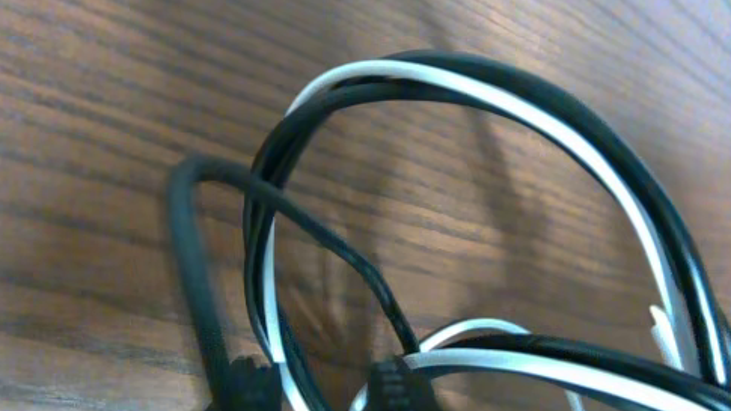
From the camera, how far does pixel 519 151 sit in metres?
0.191

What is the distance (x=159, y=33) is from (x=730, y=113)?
0.965 ft

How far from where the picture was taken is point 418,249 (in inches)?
6.47

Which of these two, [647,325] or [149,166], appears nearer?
[149,166]

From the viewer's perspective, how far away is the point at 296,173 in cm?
14.2

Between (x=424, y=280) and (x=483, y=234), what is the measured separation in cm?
3.1

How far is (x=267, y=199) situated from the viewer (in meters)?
0.131

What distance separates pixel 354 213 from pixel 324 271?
0.021m

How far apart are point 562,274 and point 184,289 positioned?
0.148 metres

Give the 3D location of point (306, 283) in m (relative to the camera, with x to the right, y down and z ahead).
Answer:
(-0.017, 0.023, 0.142)

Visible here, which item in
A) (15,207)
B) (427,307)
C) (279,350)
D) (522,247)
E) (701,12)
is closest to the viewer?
(15,207)

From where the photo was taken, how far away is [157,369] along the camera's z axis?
119 mm

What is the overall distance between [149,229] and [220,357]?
1.54 inches

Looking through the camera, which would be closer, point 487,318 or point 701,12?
point 487,318

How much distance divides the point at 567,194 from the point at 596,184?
0.020 m

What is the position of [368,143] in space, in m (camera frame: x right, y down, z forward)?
(0.001, -0.019, 0.156)

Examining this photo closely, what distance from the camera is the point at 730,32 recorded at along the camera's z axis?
28.2 centimetres

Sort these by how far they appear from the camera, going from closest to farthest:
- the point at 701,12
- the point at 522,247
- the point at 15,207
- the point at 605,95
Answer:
the point at 15,207 → the point at 522,247 → the point at 605,95 → the point at 701,12

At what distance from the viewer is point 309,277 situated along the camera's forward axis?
5.62 inches

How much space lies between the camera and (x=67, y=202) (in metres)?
0.110

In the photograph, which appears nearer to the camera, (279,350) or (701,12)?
(279,350)

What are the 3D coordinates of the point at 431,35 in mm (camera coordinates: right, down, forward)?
(22, -58, 171)

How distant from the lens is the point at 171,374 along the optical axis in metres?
0.121
